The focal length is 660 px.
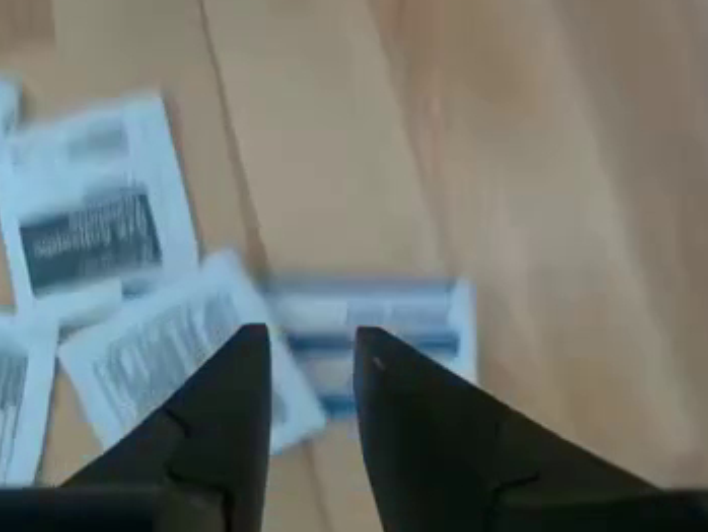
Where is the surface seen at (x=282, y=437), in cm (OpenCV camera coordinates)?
(-1.8, 4.1, 16.1)

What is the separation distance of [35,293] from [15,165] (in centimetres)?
3.6

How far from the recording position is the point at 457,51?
0.175m

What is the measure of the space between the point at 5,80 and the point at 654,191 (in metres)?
0.173

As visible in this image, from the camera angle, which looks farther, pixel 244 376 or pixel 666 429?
pixel 666 429

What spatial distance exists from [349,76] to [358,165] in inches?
0.96

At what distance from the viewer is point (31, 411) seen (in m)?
0.160

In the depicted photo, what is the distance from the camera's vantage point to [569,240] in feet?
0.556

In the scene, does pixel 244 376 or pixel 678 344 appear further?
pixel 678 344

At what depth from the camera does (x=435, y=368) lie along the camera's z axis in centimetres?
9.1

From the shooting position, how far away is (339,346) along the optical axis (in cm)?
16.5

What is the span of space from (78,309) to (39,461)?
0.040 m

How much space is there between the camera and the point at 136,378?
0.530ft

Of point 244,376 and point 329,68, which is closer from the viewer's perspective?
point 244,376

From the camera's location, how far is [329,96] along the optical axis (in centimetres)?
17.3

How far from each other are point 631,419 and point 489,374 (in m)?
0.033

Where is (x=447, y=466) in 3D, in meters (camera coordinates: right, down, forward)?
(0.009, 0.021, 0.071)

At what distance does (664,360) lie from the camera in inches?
6.58

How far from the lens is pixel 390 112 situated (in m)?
0.172

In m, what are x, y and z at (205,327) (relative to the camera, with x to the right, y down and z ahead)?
(-0.038, 0.016, 0.164)
